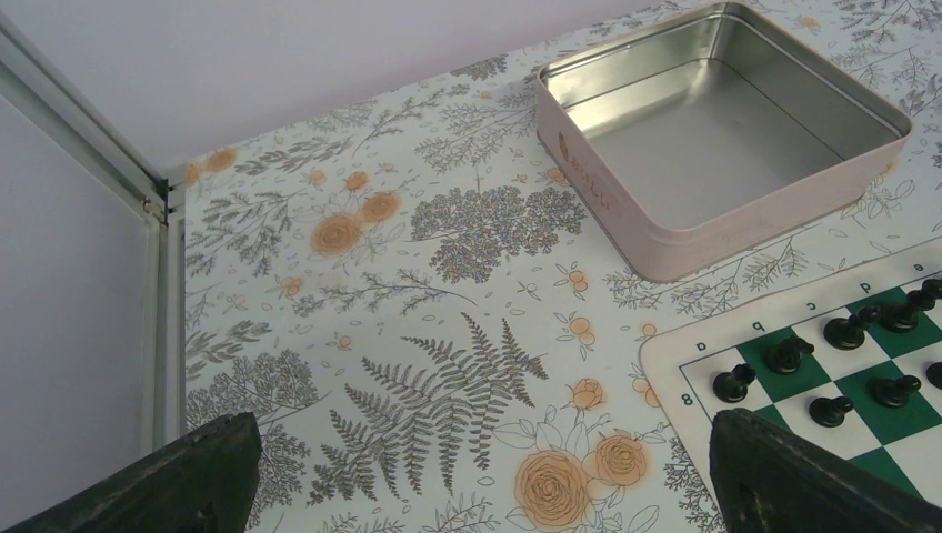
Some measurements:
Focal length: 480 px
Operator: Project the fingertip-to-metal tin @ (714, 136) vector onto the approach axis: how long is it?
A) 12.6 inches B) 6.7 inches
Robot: A)
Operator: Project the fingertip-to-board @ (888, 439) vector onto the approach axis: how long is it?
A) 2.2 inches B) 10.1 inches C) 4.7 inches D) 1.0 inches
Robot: C)
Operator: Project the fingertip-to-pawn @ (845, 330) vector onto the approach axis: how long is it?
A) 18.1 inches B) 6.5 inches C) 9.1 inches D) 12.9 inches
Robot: B)
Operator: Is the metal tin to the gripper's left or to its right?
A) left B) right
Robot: B)
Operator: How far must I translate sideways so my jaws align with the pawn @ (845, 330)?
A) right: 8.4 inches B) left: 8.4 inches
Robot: A)
